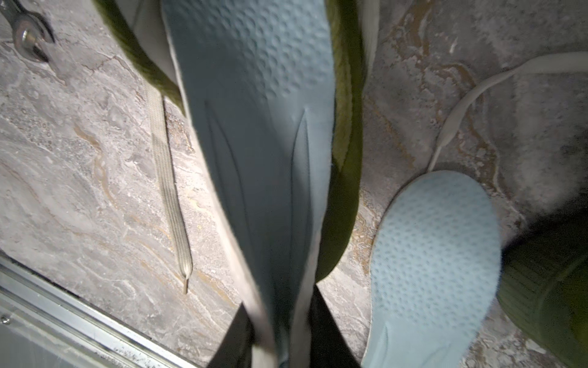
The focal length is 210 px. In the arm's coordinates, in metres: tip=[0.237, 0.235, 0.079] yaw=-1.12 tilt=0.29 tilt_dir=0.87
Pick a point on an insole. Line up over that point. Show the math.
Insole: at (435, 256)
Where the gripper would land: (286, 297)
Gap right in the image ≈ 0.101 m
Gap up in the image ≈ -0.011 m (measured in the arm's xy plane; from this camera angle, the point appears above the landing spot)
Image right, in the arm's axes = (cos(yaw), sin(yaw)) = (cos(-1.12), sin(-1.12)) = (0.436, -0.900)
Image up, in the arm's axes = (-sin(yaw), cos(yaw)) = (0.900, 0.436)
Move = gap right × image right + gap up × image up = 0.101 × (0.436, -0.900) + (-0.011) × (0.900, 0.436) = (0.034, -0.096) m
Goal = tip + move = (0.237, 0.235) + (0.034, -0.096) = (0.271, 0.139) m
Length of the move = √(0.034² + (-0.096)²) = 0.102 m
Already lined up (within 0.02 m)? 0.102 ≥ 0.02, so no
